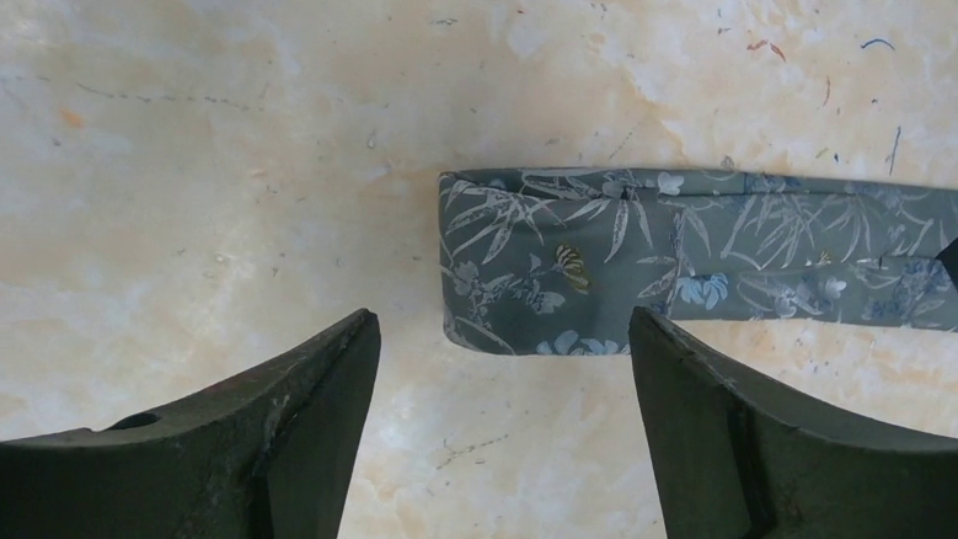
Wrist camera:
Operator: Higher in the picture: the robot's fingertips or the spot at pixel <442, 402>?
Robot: The robot's fingertips.
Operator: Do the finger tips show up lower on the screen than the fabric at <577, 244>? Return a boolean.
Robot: True.
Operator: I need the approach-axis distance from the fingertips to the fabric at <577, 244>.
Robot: 2.9cm.
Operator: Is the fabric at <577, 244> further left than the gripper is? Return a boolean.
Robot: False
